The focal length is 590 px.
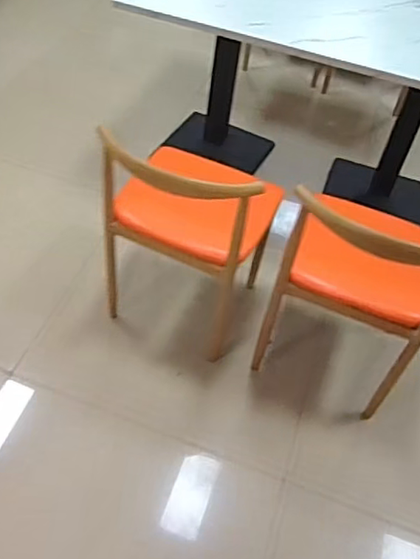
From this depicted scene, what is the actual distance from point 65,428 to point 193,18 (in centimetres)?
141.3

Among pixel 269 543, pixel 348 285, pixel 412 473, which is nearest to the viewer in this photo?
pixel 269 543

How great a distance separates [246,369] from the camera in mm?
1982

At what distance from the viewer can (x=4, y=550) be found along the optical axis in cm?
166.9

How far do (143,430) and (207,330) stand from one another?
0.398 meters

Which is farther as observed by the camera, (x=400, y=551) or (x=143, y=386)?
(x=143, y=386)

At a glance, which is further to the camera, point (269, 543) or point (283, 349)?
point (283, 349)

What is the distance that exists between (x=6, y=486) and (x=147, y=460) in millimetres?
465

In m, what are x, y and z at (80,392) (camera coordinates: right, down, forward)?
(-0.433, 0.371, 1.983)

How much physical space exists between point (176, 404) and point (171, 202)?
69.5 centimetres

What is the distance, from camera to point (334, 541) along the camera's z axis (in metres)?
1.766

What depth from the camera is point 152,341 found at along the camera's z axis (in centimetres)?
201.1

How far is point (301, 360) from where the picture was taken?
1.939 metres

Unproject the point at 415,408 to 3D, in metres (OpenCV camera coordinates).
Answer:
(0.643, 0.400, 1.926)

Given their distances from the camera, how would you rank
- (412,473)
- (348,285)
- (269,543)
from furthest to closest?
(348,285) > (412,473) > (269,543)

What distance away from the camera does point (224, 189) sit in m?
1.343

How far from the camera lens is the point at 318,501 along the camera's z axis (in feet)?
5.756

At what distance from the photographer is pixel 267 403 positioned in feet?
6.441

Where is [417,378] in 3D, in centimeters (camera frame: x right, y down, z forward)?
(65.9, 31.0, 195.2)

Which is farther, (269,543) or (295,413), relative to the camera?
(295,413)

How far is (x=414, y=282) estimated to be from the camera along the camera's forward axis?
241.7cm

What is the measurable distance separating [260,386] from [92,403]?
0.561 meters

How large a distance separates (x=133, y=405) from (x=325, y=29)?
1.412 m
